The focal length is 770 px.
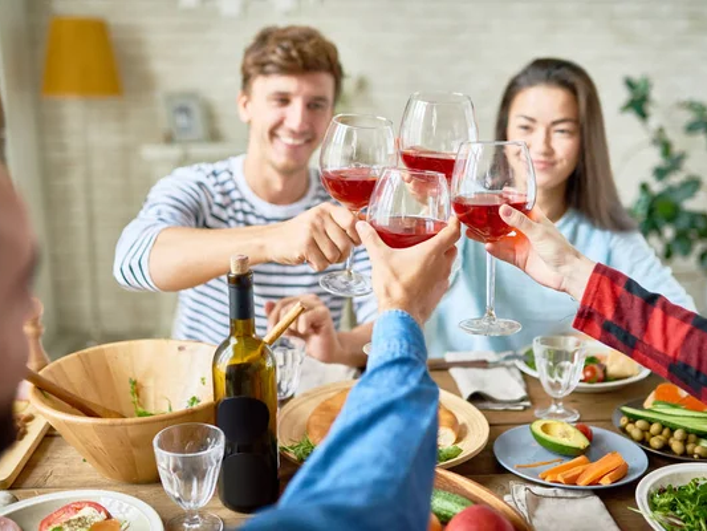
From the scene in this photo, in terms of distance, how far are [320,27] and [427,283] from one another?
3.39 m

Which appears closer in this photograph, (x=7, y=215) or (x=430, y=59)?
(x=7, y=215)

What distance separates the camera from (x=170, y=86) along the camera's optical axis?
13.9 feet

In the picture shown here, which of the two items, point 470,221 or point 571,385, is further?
point 571,385

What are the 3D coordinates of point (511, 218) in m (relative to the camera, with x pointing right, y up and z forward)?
(0.26, 0.08, 1.28)

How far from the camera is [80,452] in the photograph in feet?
4.23

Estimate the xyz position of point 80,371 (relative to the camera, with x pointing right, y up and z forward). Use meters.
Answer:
(-0.52, -0.20, 1.47)

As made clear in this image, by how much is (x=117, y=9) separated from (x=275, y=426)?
137 inches

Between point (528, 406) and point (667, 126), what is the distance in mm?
3203

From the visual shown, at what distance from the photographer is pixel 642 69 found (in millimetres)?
4266

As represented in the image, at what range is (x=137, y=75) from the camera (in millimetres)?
4208

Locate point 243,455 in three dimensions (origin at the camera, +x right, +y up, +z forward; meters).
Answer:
(-0.17, -0.30, 1.20)

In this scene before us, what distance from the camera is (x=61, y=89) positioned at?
3862 mm

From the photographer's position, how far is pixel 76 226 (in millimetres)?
4441

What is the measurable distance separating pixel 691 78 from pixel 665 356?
348 centimetres

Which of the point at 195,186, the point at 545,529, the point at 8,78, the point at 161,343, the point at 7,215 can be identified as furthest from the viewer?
the point at 8,78

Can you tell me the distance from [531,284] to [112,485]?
1.59 m

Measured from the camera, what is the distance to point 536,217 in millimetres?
1489

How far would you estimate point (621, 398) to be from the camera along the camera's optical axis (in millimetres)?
1726

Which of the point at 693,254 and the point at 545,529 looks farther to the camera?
the point at 693,254

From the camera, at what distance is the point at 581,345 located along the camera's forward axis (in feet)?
5.25

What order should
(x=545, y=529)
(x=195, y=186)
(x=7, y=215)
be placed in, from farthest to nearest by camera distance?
(x=195, y=186), (x=545, y=529), (x=7, y=215)

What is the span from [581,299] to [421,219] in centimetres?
37
